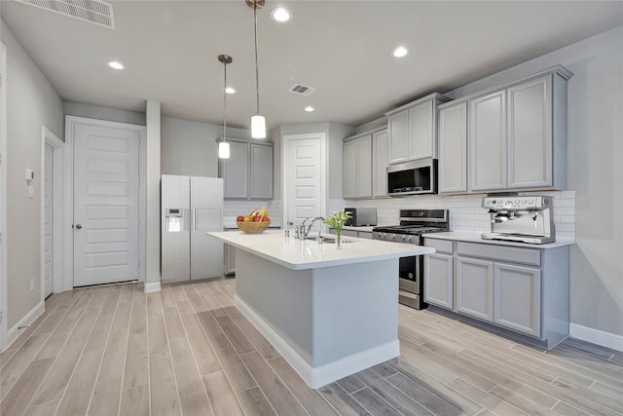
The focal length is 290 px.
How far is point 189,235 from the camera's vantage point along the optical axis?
4.44m

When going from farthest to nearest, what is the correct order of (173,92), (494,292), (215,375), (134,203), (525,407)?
(134,203) > (173,92) > (494,292) > (215,375) > (525,407)

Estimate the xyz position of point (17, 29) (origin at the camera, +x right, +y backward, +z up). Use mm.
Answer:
(-2494, -2471, 1509)

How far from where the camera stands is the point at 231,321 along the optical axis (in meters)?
3.00

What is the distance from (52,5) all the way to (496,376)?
416cm

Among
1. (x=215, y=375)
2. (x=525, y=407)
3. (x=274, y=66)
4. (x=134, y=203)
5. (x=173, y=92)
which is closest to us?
(x=525, y=407)

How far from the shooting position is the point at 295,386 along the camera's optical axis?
75.0 inches

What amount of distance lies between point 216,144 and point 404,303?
4042 mm

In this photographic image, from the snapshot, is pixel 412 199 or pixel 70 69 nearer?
pixel 70 69

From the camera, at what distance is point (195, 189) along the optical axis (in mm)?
4500

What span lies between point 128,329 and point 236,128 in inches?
150

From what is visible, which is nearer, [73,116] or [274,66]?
[274,66]

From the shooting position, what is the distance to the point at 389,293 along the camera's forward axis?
89.6 inches

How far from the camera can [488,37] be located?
99.7 inches

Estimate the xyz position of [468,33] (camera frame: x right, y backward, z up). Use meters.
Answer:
(1.34, -2.48, 1.48)

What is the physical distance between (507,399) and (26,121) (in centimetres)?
458

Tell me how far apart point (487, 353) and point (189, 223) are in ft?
13.1

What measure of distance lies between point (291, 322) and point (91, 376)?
1.41 m

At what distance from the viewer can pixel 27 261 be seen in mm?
2863

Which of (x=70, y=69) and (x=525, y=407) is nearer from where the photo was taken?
(x=525, y=407)

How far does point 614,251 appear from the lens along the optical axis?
2.42 metres

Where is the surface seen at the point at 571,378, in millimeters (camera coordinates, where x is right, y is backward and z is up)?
(1784, -1999, -1167)

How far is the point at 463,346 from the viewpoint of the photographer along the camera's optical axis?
246 centimetres
